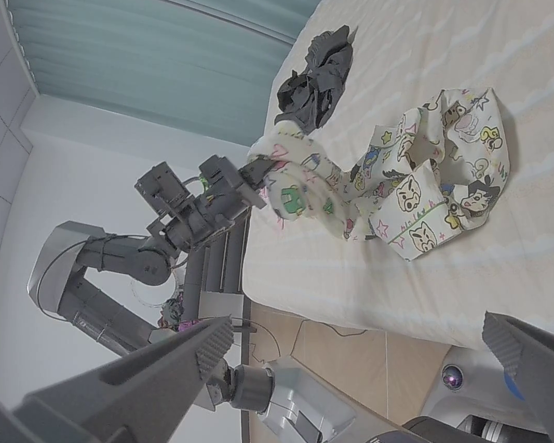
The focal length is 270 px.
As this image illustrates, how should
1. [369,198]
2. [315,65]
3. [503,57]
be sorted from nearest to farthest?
[503,57], [369,198], [315,65]

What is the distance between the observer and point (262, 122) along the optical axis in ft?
8.60

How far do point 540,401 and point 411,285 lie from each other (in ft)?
1.05

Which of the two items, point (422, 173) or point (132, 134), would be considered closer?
point (422, 173)

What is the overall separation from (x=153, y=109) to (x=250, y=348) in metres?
2.75

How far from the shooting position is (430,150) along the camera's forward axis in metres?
0.29

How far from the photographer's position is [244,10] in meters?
1.47

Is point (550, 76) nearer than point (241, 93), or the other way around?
point (550, 76)

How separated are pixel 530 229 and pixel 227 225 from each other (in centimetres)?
37.2

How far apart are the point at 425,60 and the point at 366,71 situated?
0.22 meters

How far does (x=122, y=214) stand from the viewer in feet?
8.89

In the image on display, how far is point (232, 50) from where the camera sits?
5.926 feet

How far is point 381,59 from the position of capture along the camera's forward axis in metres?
0.49

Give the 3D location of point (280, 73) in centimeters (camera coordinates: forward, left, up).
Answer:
(165.8, 1.3, 98.1)

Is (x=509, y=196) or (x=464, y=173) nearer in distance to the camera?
(x=509, y=196)

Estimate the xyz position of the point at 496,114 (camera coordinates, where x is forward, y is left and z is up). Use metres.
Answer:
(0.204, -0.225, 0.110)

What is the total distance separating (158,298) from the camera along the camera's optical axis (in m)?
2.86

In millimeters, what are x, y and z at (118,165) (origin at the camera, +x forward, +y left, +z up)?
(2723, 1699, 530)

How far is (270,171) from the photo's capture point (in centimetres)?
37.1

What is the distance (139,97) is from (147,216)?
46.27 inches

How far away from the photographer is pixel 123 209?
271.4 cm

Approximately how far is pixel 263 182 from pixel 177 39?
202.1cm

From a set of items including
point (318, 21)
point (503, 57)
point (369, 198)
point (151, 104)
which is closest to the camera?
point (503, 57)
